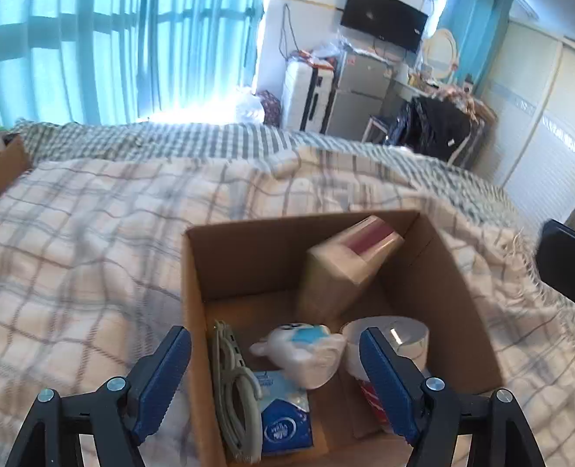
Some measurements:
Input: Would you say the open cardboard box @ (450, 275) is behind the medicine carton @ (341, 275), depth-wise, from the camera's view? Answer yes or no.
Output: Yes.
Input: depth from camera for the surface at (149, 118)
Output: Roughly 1.885 m from the viewpoint.
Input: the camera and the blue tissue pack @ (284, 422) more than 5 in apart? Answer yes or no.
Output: Yes.
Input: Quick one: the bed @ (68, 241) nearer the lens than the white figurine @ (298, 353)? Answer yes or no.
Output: No.
